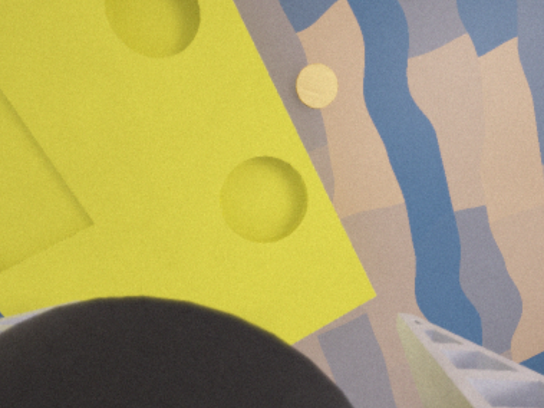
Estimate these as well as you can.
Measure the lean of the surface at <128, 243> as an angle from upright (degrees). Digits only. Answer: 90
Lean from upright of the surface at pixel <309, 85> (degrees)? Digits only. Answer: 90
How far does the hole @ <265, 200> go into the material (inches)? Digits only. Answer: 0.3
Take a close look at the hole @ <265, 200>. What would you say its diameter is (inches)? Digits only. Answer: 1.4
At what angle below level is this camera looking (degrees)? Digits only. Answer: 78
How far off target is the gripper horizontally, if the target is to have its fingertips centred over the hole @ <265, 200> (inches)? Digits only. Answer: 1.3
